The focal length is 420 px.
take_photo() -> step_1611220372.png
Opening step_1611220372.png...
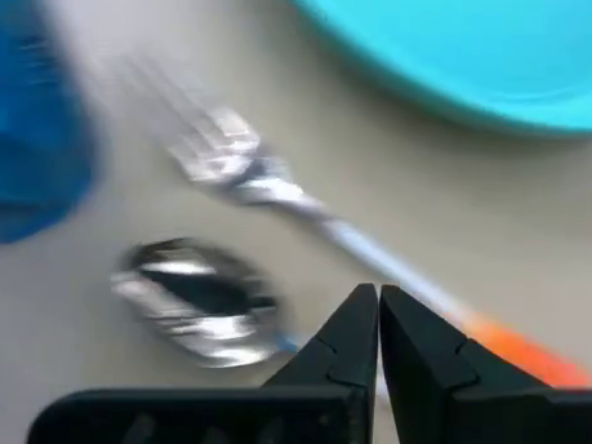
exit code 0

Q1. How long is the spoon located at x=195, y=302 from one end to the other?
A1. 57 mm

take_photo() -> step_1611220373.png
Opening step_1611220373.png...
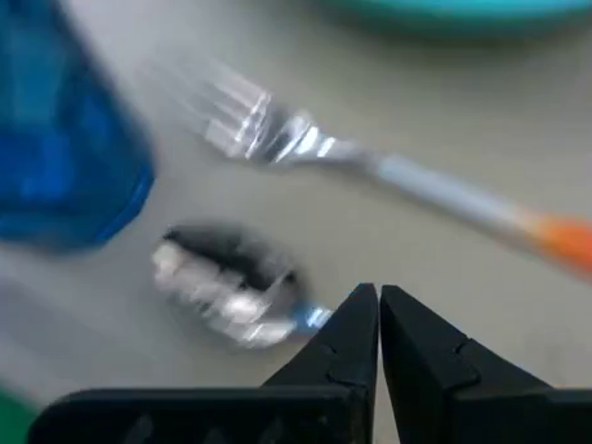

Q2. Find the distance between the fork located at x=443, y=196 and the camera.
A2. 155 mm

